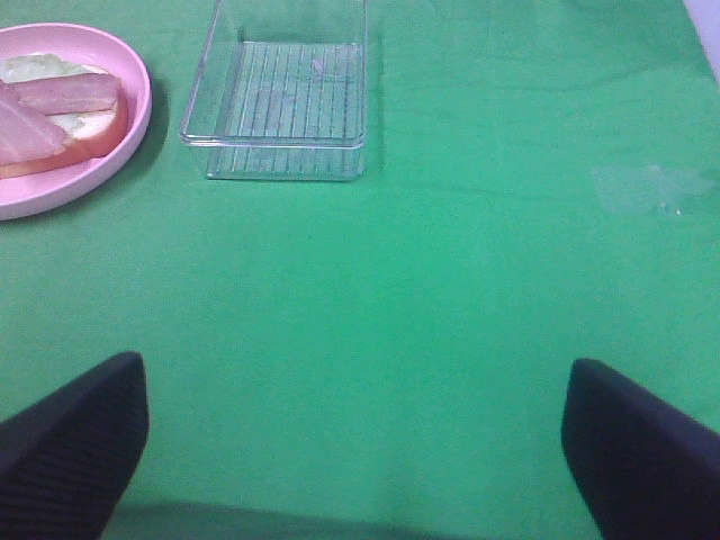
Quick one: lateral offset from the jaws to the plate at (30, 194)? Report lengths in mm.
Roughly 234 millimetres left.
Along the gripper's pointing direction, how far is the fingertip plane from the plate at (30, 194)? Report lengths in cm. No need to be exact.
Roughly 31 centimetres ahead of the tips.
